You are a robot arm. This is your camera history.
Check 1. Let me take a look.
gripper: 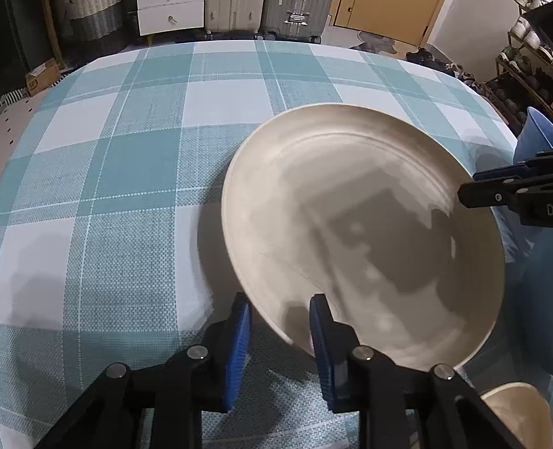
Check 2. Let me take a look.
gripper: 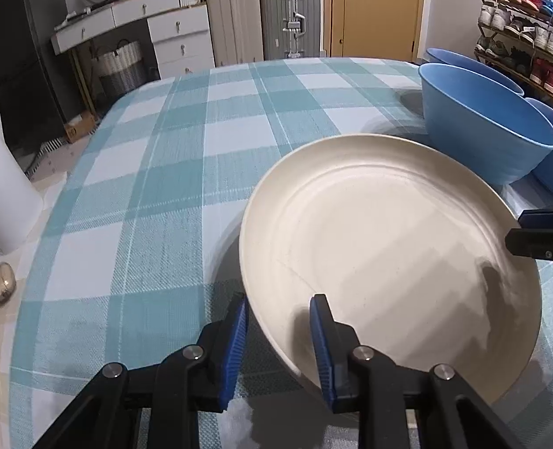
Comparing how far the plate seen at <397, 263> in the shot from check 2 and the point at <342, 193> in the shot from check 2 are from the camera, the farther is the point at <342, 193> in the shot from check 2.
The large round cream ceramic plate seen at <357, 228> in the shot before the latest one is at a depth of 0.203m.
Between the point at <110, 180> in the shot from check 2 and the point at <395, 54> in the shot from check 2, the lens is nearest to the point at <110, 180> in the shot from check 2.
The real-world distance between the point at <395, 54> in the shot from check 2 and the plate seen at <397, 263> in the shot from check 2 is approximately 3.289m.
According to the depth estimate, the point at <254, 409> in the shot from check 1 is 0.132m from the camera.
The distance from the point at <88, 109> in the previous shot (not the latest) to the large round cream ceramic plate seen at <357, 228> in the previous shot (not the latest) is 0.319m.
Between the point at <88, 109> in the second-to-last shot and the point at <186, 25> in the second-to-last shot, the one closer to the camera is the point at <88, 109> in the second-to-last shot.
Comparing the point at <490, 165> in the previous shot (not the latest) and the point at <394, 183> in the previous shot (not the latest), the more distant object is the point at <490, 165> in the previous shot (not the latest).
